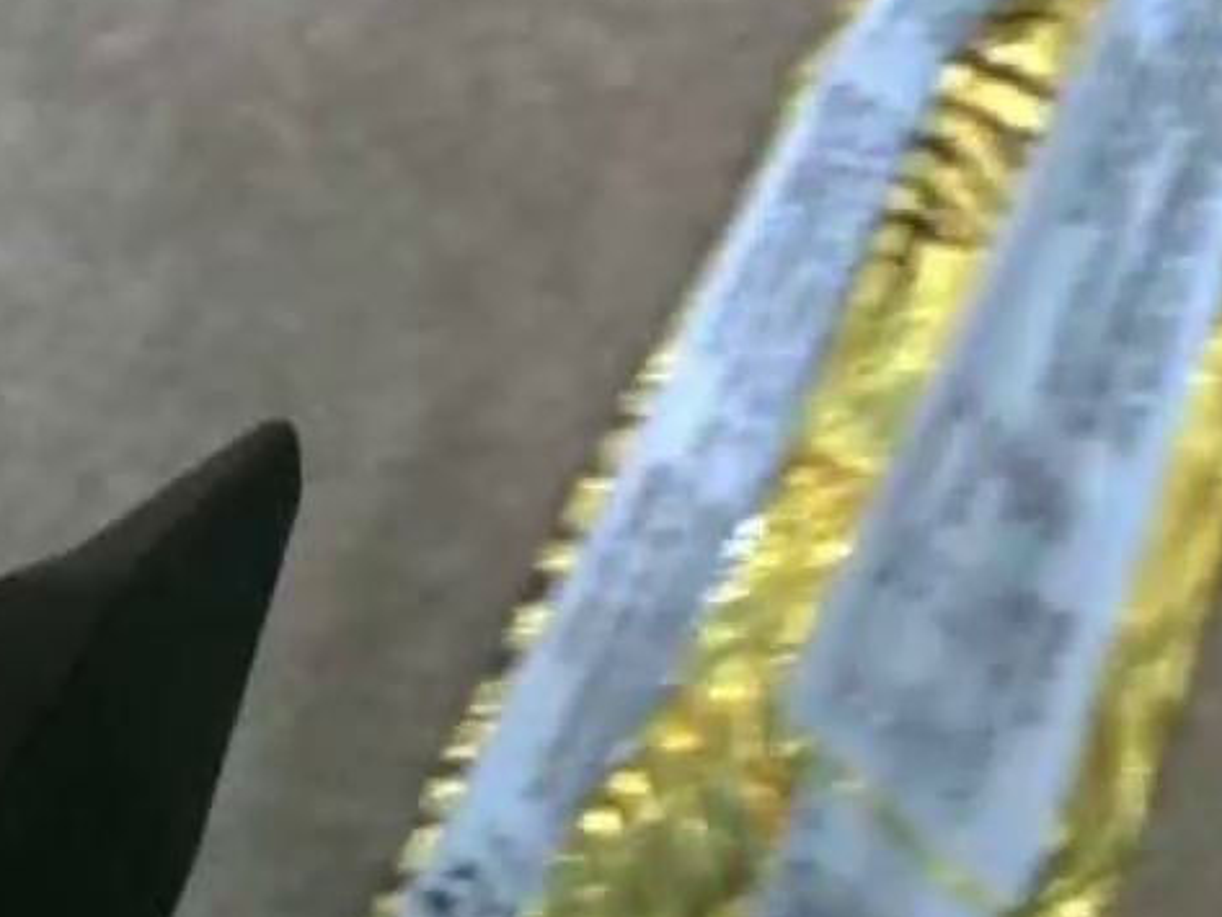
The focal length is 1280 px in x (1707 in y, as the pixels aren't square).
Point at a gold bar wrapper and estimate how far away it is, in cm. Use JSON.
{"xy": [954, 399], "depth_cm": 15.1}
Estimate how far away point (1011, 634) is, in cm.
14.6
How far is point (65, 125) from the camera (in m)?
0.16
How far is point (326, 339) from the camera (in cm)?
15.6
